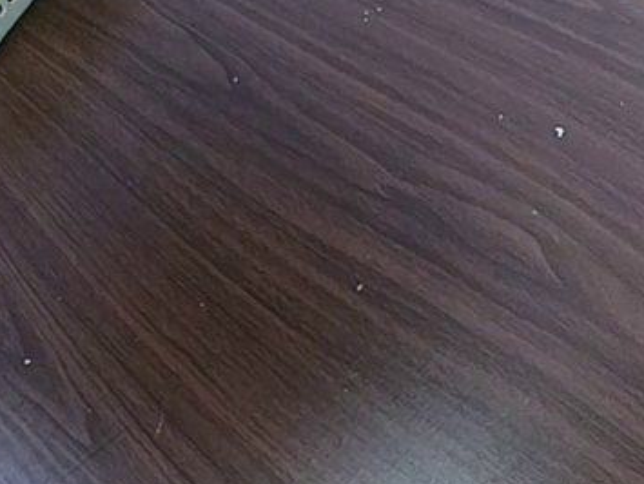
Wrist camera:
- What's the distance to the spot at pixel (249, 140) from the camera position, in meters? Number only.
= 0.319
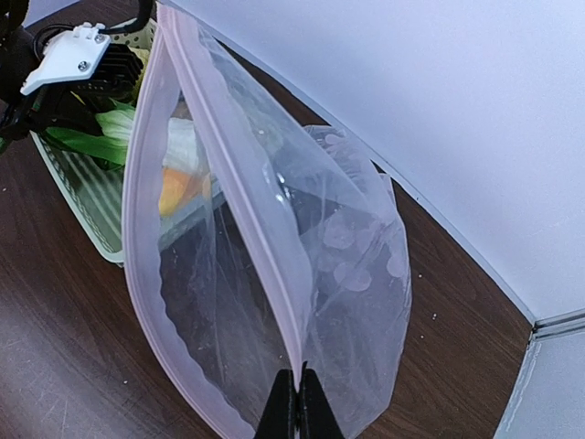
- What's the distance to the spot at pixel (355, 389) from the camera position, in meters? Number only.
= 0.304
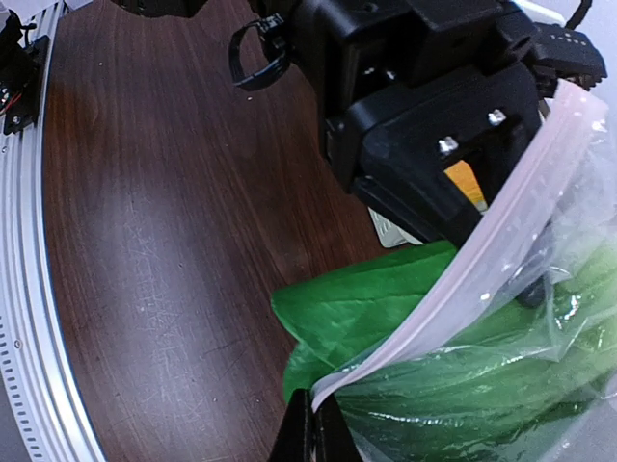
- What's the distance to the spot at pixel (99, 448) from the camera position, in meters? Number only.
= 0.246
